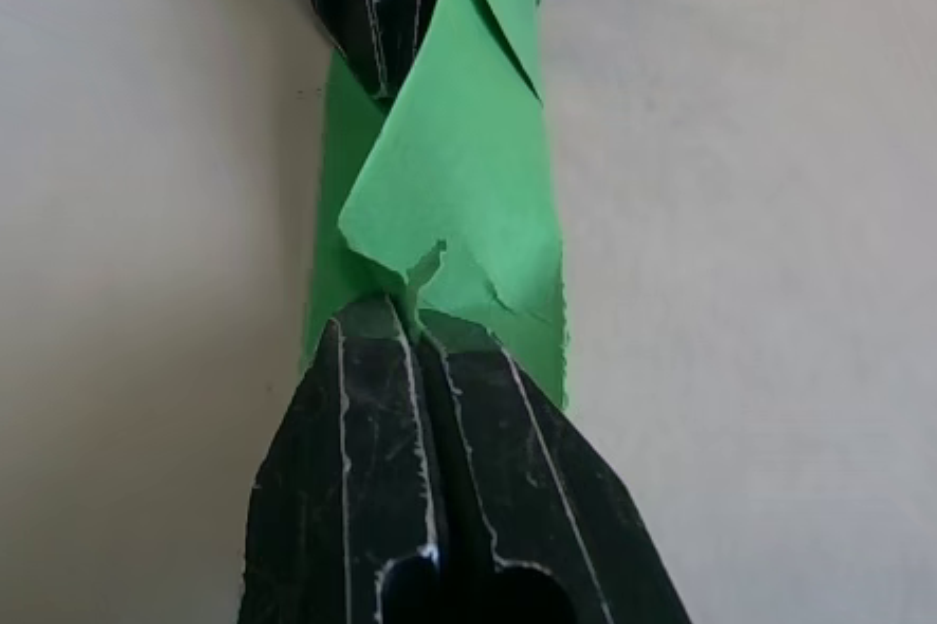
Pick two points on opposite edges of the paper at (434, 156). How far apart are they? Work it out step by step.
True size ≈ 3.5 cm
Endpoints: (324, 146), (549, 167)
Size in pixels = √((549 - 324)² + (167 - 146)²) = 226 px
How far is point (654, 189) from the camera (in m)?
0.146
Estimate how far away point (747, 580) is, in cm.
10.7
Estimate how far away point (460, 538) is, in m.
0.062
